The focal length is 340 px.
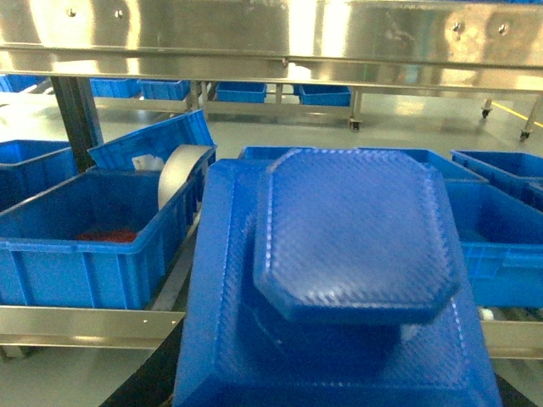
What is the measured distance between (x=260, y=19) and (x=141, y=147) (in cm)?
78.5

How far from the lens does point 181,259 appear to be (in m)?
0.866

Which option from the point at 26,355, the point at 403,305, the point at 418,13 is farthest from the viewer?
the point at 26,355

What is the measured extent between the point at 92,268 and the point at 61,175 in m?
0.772

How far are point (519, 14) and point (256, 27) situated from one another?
301 millimetres

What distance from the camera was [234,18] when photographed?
15.64 inches

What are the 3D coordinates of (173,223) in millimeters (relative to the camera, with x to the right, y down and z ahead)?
(-271, 33, 861)

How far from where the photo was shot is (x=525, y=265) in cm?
69.0

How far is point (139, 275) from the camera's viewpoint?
0.662 m

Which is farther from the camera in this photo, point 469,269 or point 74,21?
point 469,269

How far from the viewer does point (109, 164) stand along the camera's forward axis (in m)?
1.080

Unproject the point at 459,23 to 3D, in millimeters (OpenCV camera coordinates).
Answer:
(208, -219, 395)

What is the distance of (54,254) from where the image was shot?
0.619 m

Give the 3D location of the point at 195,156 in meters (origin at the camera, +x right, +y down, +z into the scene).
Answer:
(-0.255, -0.163, 1.024)

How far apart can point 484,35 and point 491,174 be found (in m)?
0.999

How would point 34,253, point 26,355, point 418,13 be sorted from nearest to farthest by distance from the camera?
point 418,13
point 34,253
point 26,355

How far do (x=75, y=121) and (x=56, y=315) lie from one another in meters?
0.761

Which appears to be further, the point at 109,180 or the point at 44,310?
the point at 109,180

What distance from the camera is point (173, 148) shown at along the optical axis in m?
1.075

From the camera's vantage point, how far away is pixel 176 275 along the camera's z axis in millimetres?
797

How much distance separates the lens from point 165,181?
1.015 meters

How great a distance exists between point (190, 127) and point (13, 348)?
0.845 meters

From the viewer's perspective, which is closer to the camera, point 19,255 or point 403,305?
point 403,305
